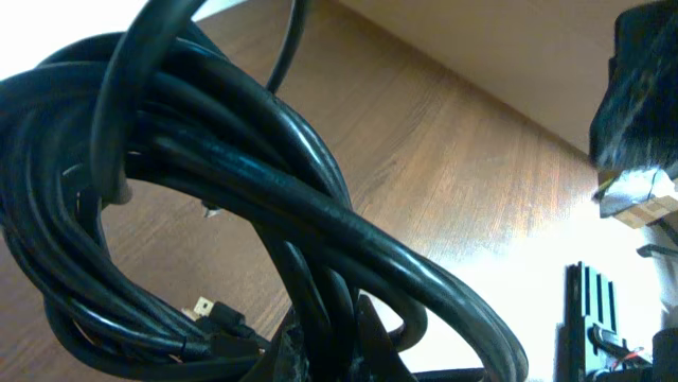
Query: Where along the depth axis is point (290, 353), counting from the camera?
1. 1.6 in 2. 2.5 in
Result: 2
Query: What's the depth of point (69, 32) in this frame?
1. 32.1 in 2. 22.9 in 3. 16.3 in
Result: 3
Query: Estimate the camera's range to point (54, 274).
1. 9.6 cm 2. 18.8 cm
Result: 1
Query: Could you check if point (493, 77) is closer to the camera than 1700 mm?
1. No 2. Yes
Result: 2
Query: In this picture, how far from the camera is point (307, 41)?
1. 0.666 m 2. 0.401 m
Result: 1
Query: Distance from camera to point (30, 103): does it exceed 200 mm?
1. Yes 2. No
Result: 2
